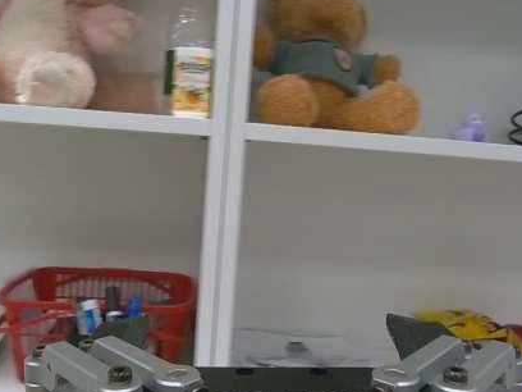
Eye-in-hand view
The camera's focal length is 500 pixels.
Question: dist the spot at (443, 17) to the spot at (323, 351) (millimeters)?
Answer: 555 mm.

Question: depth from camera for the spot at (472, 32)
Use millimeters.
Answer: 814 mm.

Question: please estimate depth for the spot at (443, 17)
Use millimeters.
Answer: 806 mm.

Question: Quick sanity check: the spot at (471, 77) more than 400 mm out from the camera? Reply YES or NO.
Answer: YES.

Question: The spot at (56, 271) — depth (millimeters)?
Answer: 750 mm.

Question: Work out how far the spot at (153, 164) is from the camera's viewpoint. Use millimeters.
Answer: 769 mm.

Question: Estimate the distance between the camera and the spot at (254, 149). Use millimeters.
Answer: 788 mm.

